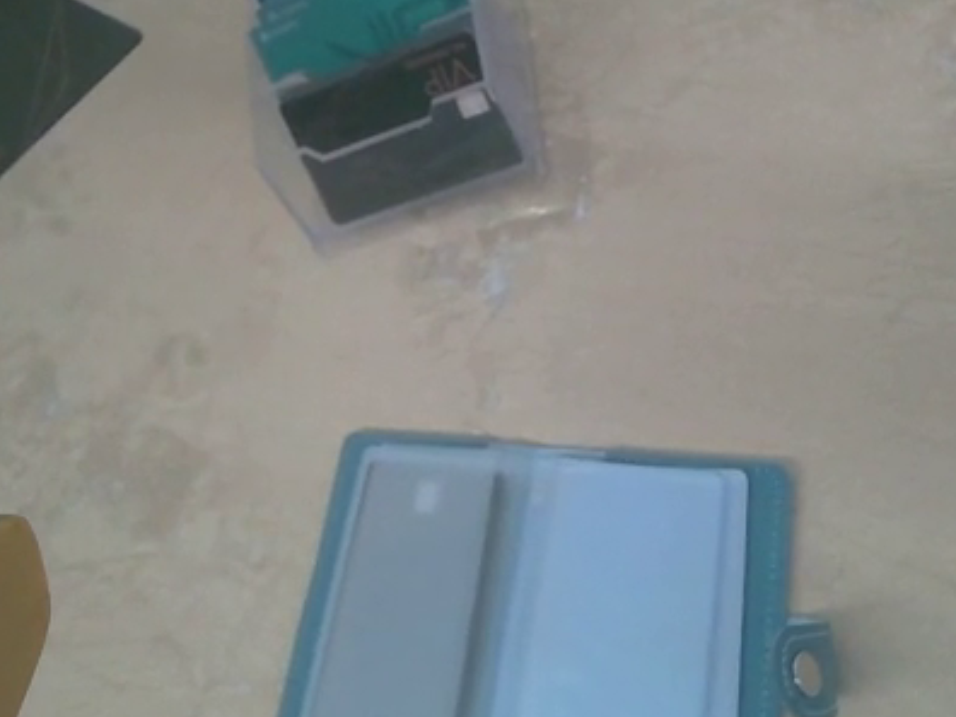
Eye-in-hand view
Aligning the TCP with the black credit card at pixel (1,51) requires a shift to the left.
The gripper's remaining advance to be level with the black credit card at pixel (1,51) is 5.0 inches.
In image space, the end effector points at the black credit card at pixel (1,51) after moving up.
